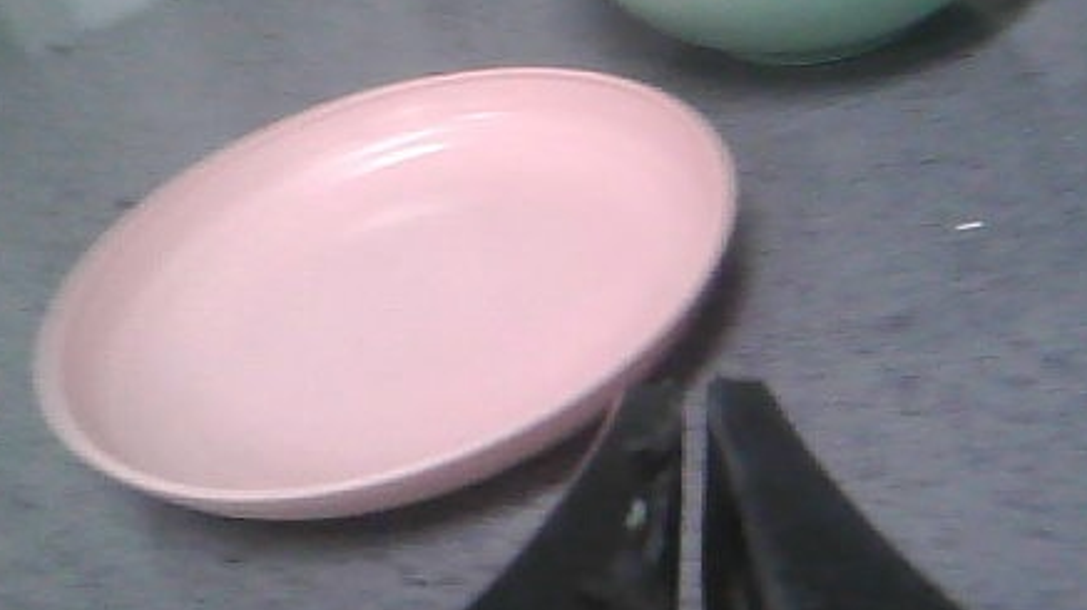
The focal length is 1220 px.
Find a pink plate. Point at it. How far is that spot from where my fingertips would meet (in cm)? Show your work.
Where the fingertips would meet: at (679, 530), depth ≈ 11.6 cm
Pink plate: at (424, 275), depth ≈ 37.1 cm
Ahead = object depth − fingertip depth = 37.1 − 11.6 = 25.5 cm
Right of the fingertips ≈ -7.8 cm
Down from the fingertips ≈ -0.5 cm
Total distance = √(ahead² + right² + down²) = √(25.5² + (-7.8)² + (-0.5)²) = 26.7 cm
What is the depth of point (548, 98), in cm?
41.8
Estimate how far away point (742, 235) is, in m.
0.37
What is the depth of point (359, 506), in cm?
27.4
